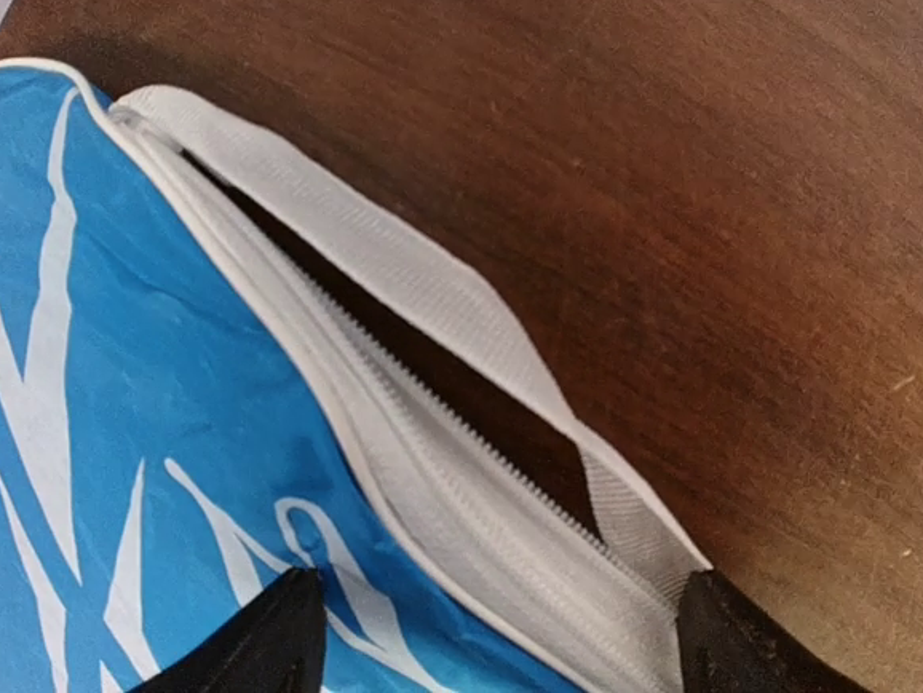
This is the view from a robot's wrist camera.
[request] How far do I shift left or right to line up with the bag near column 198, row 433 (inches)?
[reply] Around 2.3in to the left.
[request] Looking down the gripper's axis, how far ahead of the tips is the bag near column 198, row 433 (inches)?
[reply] Roughly 0.4in.
